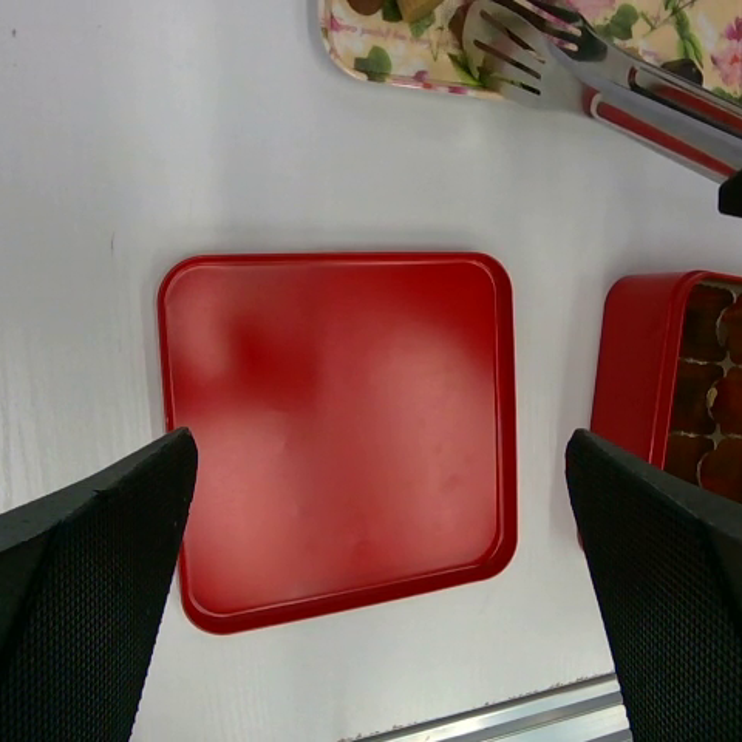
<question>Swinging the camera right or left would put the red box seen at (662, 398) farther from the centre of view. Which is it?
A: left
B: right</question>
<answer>A</answer>
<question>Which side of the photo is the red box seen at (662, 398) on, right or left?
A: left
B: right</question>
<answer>B</answer>
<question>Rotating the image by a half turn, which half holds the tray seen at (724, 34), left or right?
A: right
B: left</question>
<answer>B</answer>
